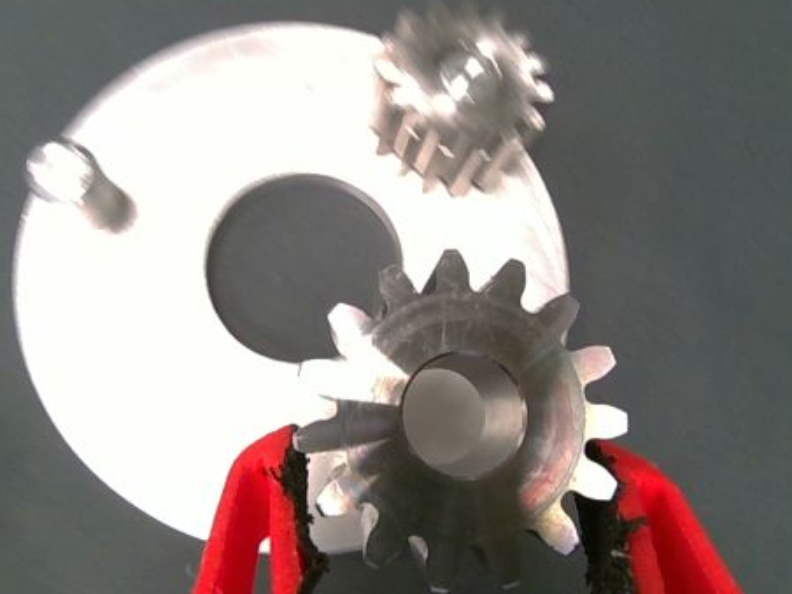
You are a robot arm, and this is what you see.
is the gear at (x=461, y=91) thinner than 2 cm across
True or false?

false

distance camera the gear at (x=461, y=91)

It's about 15.5 cm away.

